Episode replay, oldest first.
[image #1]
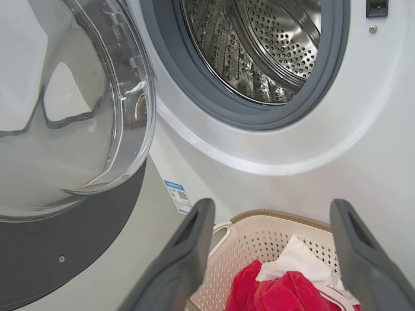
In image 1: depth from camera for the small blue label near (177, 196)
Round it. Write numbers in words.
Thirty inches
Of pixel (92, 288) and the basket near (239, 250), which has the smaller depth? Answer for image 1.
The basket near (239, 250)
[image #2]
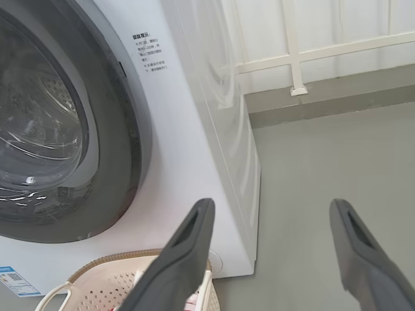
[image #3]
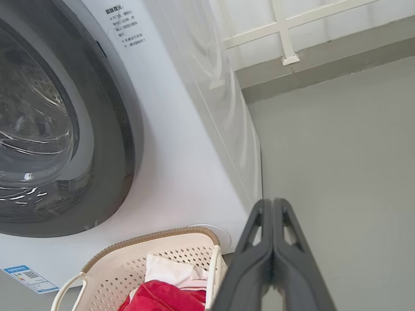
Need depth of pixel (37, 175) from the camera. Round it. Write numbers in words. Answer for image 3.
Twenty-two inches
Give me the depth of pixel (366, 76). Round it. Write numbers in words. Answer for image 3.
Forty-two inches
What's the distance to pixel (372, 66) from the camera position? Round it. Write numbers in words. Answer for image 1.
Twelve inches
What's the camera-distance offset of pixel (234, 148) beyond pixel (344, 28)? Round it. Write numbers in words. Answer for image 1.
Nine inches
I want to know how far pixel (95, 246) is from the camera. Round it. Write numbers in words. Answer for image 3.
Twenty-five inches
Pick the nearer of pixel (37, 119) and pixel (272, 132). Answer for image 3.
Pixel (37, 119)
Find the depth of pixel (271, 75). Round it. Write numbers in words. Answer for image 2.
Fifty-four inches
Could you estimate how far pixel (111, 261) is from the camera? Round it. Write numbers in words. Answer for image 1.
Thirty inches
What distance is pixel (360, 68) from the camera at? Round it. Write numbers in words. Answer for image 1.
Thirteen inches
